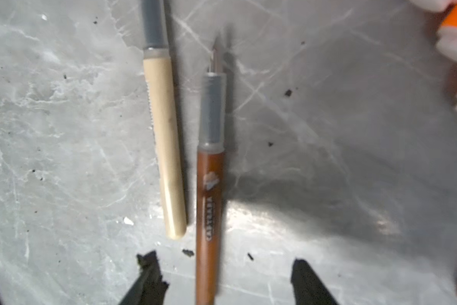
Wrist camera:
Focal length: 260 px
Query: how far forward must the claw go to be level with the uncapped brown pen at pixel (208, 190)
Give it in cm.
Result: Looks like 2.7 centimeters.
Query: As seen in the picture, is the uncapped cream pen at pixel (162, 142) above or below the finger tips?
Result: The uncapped cream pen at pixel (162, 142) appears above the finger tips in the picture.
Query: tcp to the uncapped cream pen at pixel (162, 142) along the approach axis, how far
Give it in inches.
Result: 1.6 inches or so.
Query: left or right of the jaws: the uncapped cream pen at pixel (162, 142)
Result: It's left for the uncapped cream pen at pixel (162, 142).
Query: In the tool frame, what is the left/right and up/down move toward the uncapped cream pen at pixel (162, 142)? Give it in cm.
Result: The alignment correction needed for the uncapped cream pen at pixel (162, 142) in the gripper frame is 2.7 centimeters to the left and 2.9 centimeters up.
